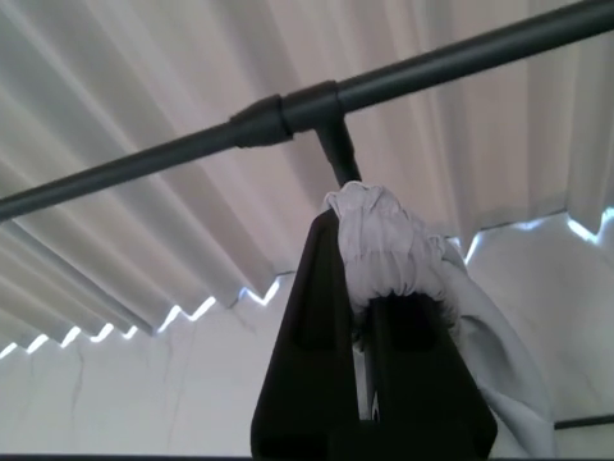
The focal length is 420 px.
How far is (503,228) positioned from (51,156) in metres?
1.48

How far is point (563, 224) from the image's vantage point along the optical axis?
4.610 feet

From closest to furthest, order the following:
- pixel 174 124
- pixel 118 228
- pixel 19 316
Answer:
pixel 174 124 → pixel 118 228 → pixel 19 316

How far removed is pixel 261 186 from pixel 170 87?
400 mm

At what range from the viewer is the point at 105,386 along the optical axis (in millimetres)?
1677

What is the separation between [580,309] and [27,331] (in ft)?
7.38

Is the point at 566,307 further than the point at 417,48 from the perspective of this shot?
Yes

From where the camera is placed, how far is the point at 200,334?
1.67 m

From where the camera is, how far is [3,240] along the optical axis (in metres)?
1.38

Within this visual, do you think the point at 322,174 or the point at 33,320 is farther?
the point at 33,320

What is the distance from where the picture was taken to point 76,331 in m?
1.91

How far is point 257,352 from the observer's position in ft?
5.01

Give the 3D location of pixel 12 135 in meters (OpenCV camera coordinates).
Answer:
(-0.807, -0.261, 1.122)

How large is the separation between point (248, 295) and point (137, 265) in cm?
44.9

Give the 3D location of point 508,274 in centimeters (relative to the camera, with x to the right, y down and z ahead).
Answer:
(67.6, 14.9, 136.9)

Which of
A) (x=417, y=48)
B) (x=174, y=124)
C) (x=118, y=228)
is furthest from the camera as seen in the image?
(x=118, y=228)

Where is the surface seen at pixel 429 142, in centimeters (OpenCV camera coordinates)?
(34.8, -24.9, 117.1)

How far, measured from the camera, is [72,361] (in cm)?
182.6

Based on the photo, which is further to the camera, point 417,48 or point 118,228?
point 118,228

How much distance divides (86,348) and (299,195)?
1276 millimetres

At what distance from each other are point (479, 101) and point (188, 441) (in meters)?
1.40

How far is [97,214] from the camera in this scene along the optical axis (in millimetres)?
1336

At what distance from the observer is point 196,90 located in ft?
3.46
